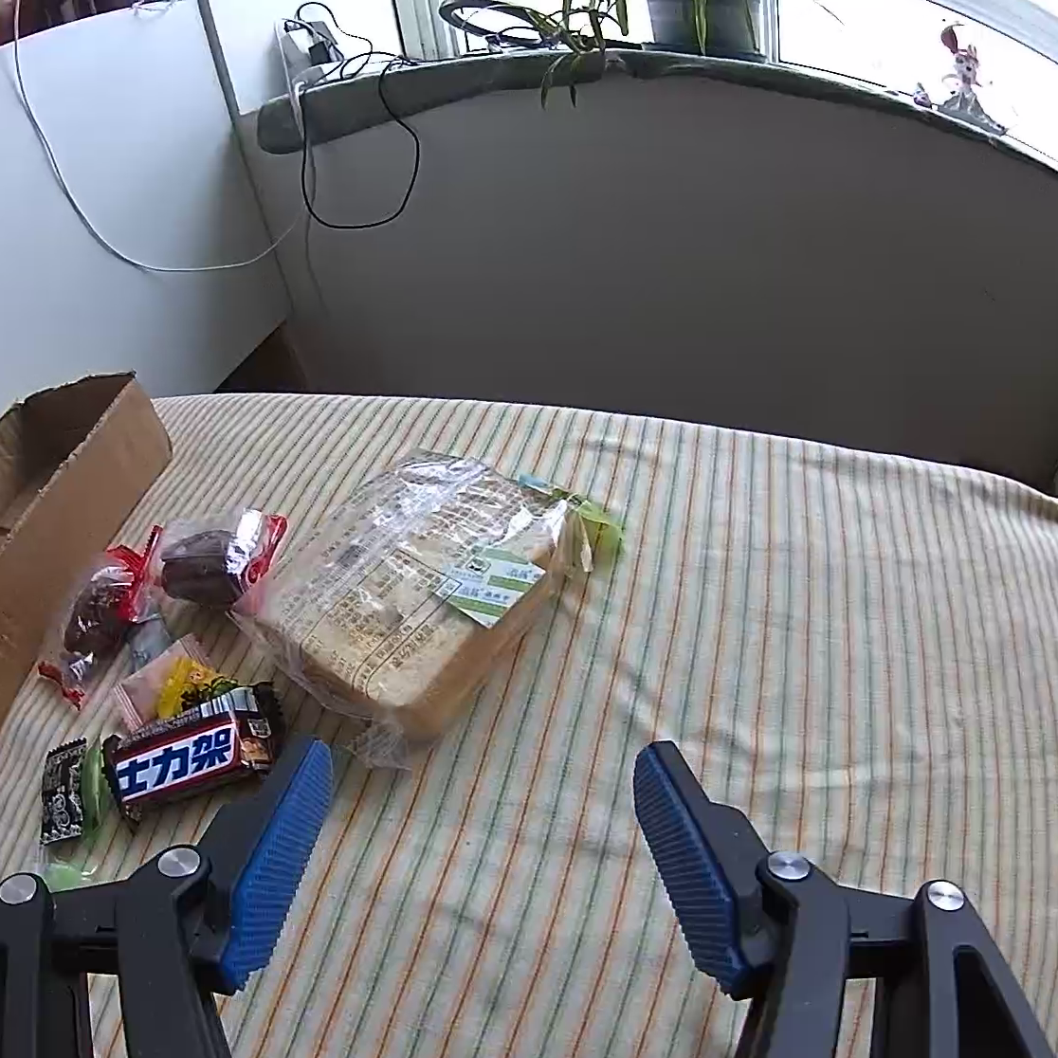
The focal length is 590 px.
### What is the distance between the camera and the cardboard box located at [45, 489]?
23.5 cm

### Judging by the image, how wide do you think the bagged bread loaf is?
10.7 cm

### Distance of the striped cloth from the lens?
19.0 cm

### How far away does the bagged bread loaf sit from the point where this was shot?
18.8 cm

